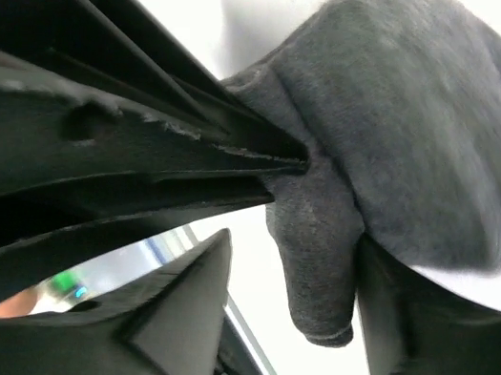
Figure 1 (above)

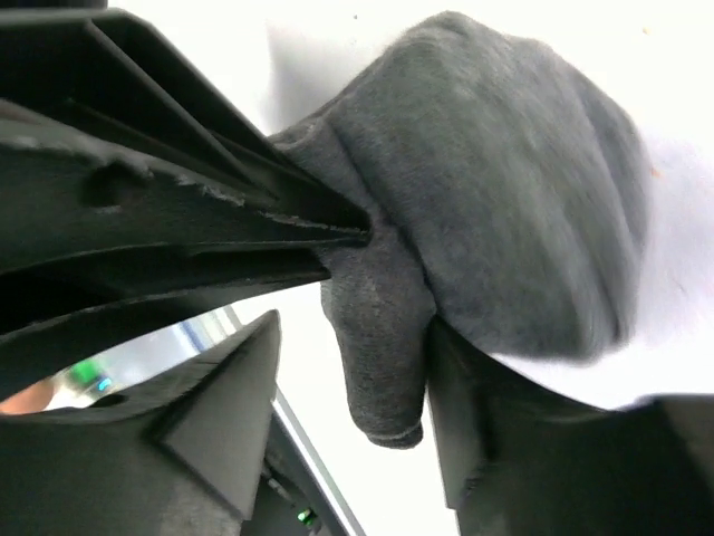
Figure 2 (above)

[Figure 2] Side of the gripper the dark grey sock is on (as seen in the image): right
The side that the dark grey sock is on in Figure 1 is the right.
